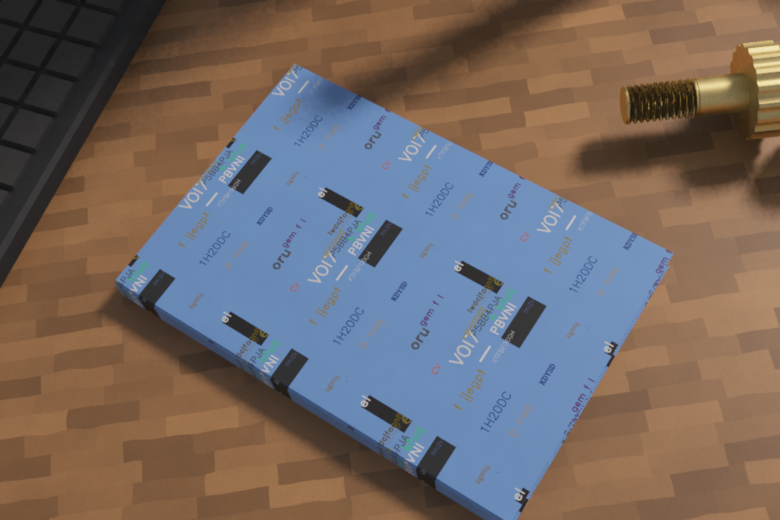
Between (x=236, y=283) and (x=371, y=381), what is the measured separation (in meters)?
0.068

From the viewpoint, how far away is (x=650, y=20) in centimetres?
47.5

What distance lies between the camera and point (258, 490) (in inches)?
15.44

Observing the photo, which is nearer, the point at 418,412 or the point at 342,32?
the point at 418,412

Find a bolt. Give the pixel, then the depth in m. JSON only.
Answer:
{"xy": [717, 94], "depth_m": 0.424}

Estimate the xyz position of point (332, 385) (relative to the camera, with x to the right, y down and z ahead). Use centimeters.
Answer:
(-2.1, 4.6, 39.6)

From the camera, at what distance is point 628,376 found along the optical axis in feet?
1.316

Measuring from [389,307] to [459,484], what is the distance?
0.238 ft

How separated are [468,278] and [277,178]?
0.090m

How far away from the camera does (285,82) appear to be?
0.461 metres

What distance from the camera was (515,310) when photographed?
404mm

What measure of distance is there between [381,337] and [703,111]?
0.512ft

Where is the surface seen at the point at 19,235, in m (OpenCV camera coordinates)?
(-0.150, -0.010, 0.439)

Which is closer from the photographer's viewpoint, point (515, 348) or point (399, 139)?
point (515, 348)

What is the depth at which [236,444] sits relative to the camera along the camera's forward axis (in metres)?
0.401

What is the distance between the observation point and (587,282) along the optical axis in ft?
1.335

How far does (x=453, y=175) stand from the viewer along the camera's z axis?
1.420 ft

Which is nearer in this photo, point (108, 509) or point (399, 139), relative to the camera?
point (108, 509)
